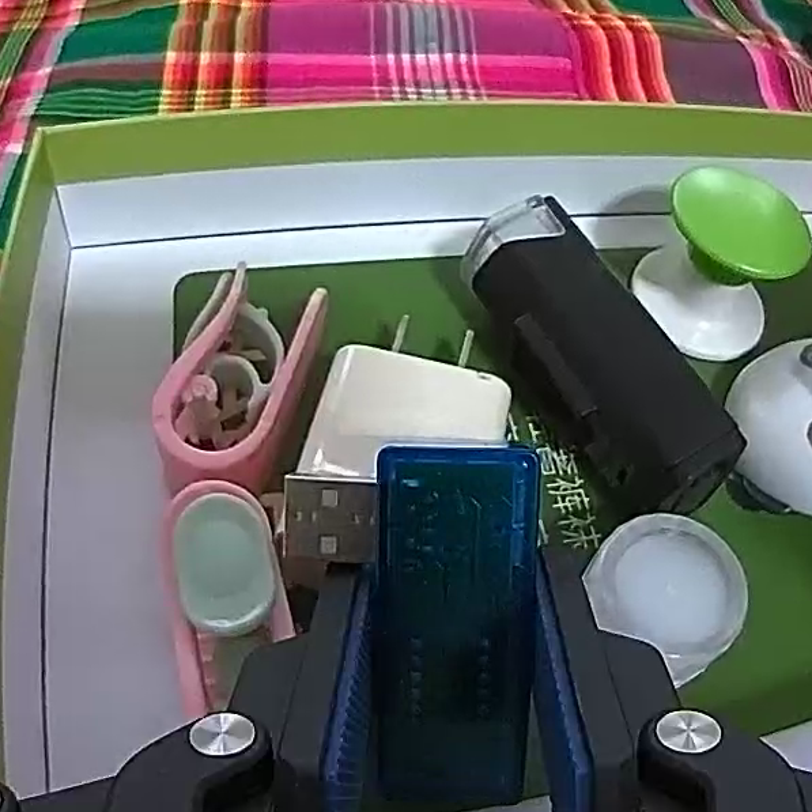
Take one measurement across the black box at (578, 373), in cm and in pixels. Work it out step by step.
Actual size ≈ 2.8 cm
Edge pixels: (535, 409), (650, 315)
Size in the image = sqrt((650 - 535)^2 + (409 - 315)^2) = 149 px
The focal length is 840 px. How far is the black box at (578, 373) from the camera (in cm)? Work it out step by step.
Distance from the camera = focal length * actual size / size in the image = 840 * 2.8 / 149 = 15.8 cm
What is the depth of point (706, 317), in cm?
18.2
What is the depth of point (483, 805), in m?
0.114
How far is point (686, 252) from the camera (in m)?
0.186
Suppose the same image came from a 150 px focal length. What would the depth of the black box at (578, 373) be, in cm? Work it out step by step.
Distance from the camera = focal length * actual size / size in the image = 150 * 2.8 / 149 = 2.8 cm
